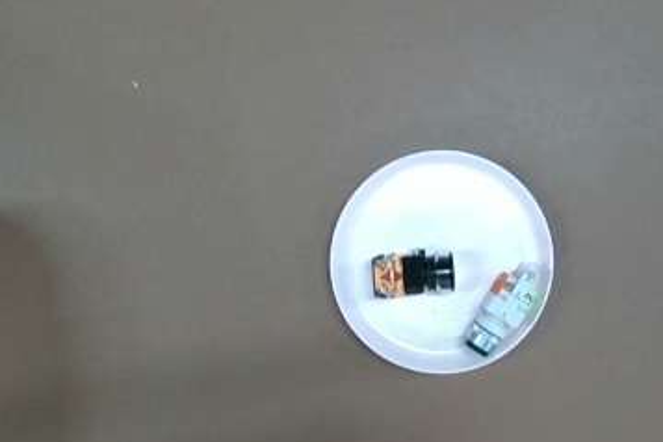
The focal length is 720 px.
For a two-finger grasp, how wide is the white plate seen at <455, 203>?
0.184 m.

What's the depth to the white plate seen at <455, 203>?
0.605 m.

